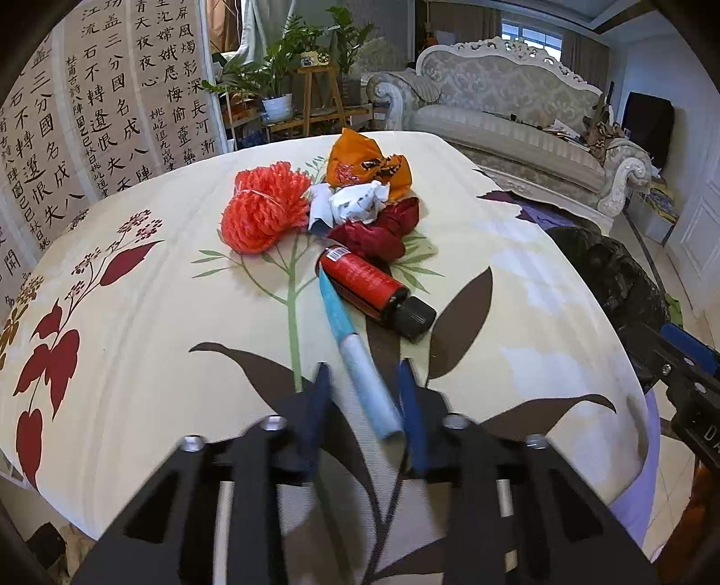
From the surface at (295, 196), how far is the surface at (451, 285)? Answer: 12.8 cm
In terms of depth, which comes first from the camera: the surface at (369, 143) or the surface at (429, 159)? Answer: The surface at (369, 143)
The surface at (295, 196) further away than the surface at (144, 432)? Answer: Yes
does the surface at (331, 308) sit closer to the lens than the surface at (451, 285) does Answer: Yes
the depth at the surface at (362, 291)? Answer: 13.9 cm
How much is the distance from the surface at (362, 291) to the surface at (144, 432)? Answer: 14.4 cm
